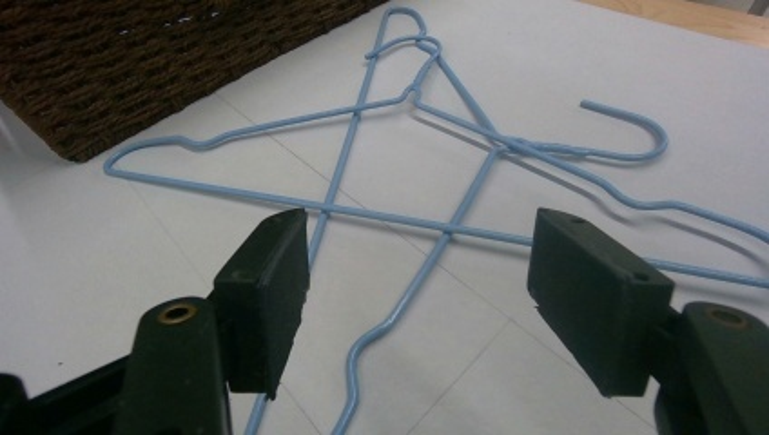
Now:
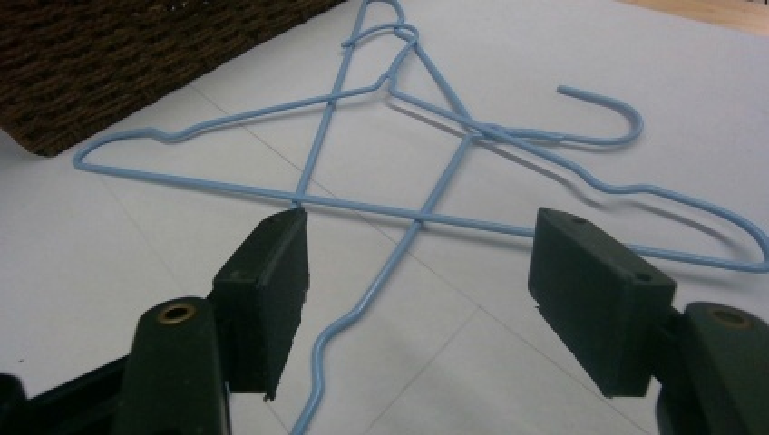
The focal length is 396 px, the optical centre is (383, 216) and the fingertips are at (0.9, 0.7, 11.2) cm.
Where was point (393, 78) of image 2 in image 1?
[418, 90]
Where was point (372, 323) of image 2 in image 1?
[405, 333]
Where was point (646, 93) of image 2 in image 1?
[670, 109]
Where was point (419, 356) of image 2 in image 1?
[452, 367]
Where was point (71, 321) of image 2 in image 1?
[107, 326]
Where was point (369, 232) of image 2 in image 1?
[398, 243]
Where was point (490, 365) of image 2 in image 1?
[522, 377]
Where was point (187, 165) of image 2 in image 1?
[216, 173]
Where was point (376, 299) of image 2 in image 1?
[408, 310]
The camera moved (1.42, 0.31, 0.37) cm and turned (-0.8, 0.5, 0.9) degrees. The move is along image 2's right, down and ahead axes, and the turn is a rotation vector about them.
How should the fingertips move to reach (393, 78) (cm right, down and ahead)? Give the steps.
In image 1: (418, 90)
Lens distortion: small
Without the rotation = (418, 90) rotated by (0.8, -0.5, -0.9) degrees = (413, 83)
Parallax in x = 413 - 393 = 20 px
Pixels from centre = 413 - 383 = 30 px
Depth = (focal length * move right - pixels from centre * move ahead) / parallax = (396 * 1.42 - 30 * 0.37) / 20 = (562.32 - 11.1) / 20 = 551.22 / 20 = 27.6 cm
Right of the camera = (x - centre x) * depth / focal length = (393 - 383) * 27.6 / 396 = 0.7 cm
Down from the camera = (y - centre y) * depth / focal length = (78 - 216) * 27.6 / 396 = -9.6 cm
From the fingertips = (right, down, depth) - fingertips = (0.7, -9.6, 27.6) - (0.9, 0.7, 11.2) = (-0.2, -10.3, 16.4) cm
Between the fingers? no
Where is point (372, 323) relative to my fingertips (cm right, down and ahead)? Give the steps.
In image 1: (405, 333)
Lens distortion: small
Without the rotation = (405, 333) rotated by (0.8, -0.5, -0.9) degrees = (403, 327)
Parallax in x = 403 - 372 = 31 px
Pixels from centre = 403 - 383 = 20 px
Depth = (focal length * move right - pixels from centre * move ahead) / parallax = (396 * 1.42 - 20 * 0.37) / 31 = (562.32 - 7.4) / 31 = 554.92 / 31 = 17.9 cm
Right of the camera = (x - centre x) * depth / focal length = (372 - 383) * 17.9 / 396 = -0.5 cm
Down from the camera = (y - centre y) * depth / focal length = (323 - 216) * 17.9 / 396 = 4.8 cm
From the fingertips = (right, down, depth) - fingertips = (-0.5, 4.8, 17.9) - (0.9, 0.7, 11.2) = (-1.4, 4.1, 6.7) cm
Between the fingers? no
